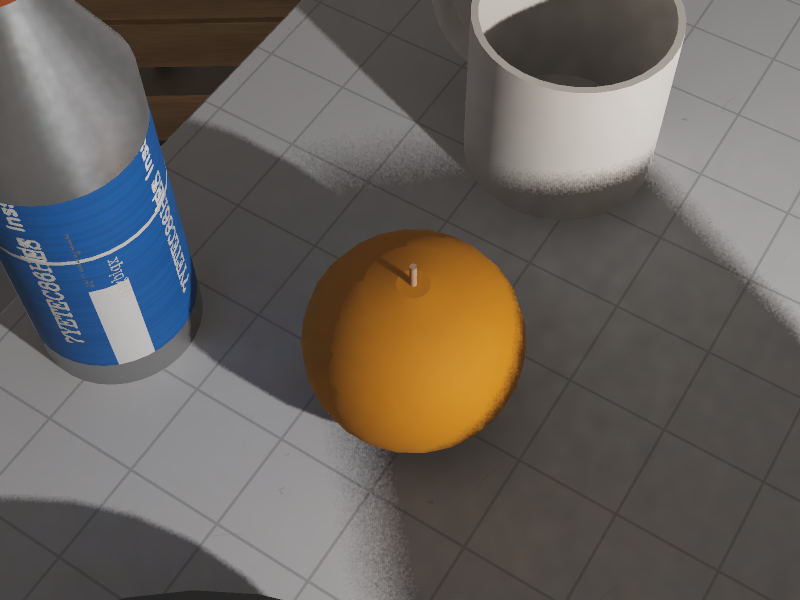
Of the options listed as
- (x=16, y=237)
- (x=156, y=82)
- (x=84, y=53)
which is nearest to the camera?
(x=84, y=53)

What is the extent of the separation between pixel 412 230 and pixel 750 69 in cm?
21.8

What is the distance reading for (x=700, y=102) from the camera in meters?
0.539

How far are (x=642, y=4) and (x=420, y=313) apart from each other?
184 mm

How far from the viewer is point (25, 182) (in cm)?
35.6

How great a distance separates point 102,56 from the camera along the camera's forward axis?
1.164 ft

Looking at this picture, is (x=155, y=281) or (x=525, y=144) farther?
(x=525, y=144)

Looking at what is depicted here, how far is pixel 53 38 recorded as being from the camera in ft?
1.111

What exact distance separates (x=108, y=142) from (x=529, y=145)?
178 millimetres

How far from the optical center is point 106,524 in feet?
1.414

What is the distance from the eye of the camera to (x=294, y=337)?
0.473 metres

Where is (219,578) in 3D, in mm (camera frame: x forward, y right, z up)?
(420, -64, -99)

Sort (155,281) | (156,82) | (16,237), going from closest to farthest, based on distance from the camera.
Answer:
(16,237)
(155,281)
(156,82)

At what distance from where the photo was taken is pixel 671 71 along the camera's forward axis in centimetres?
45.6

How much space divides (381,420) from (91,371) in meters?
0.126

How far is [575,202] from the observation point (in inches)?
19.42

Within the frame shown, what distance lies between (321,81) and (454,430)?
0.212 meters

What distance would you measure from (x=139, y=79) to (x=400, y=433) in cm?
14.5

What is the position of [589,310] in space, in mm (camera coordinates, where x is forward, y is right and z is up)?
(479, 77, -4)

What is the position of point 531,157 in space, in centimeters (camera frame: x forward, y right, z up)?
(47.4, 5.3, 5.7)

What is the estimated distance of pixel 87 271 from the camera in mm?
398

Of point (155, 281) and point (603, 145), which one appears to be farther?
point (603, 145)
